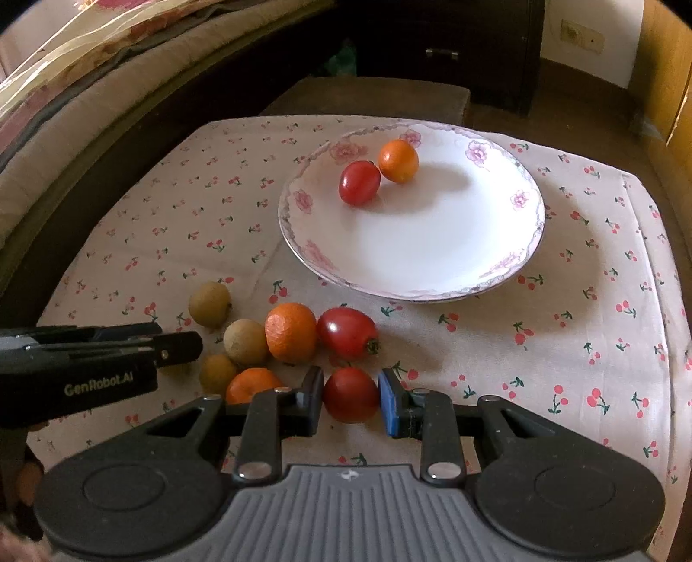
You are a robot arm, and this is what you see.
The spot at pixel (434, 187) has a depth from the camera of 24.3 cm.
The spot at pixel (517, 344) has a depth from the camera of 17.6 cm.
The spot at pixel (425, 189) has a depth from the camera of 24.4 cm.
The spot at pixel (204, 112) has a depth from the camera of 41.9 cm.
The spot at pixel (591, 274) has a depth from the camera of 18.8 cm.
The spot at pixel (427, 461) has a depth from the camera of 6.1 cm.
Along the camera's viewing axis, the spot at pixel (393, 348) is 18.8 cm out.
